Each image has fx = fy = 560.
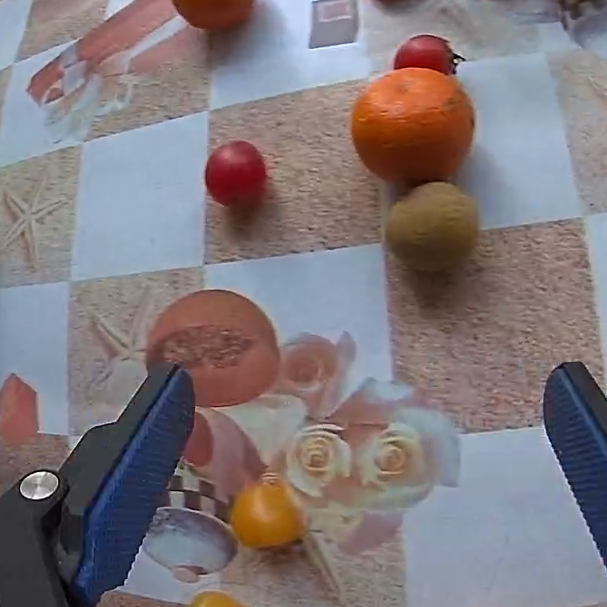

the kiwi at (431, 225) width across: 28 mm
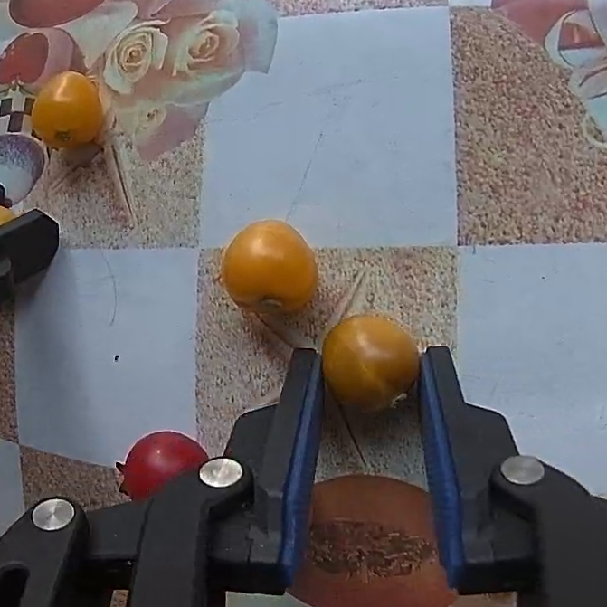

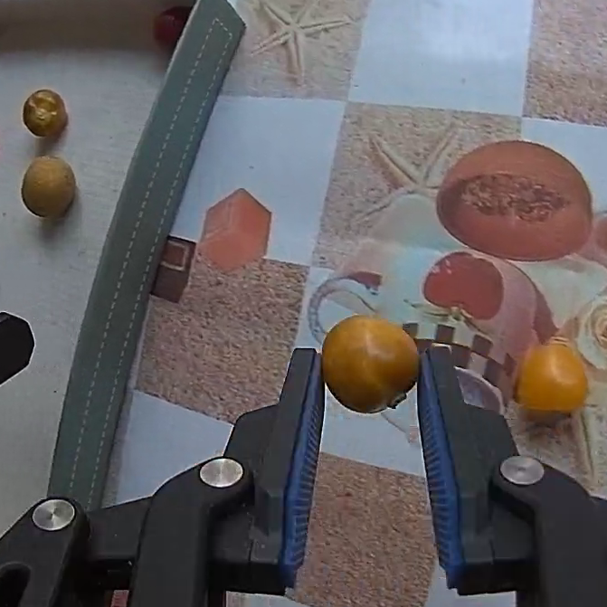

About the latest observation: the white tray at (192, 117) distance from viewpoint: 211 mm
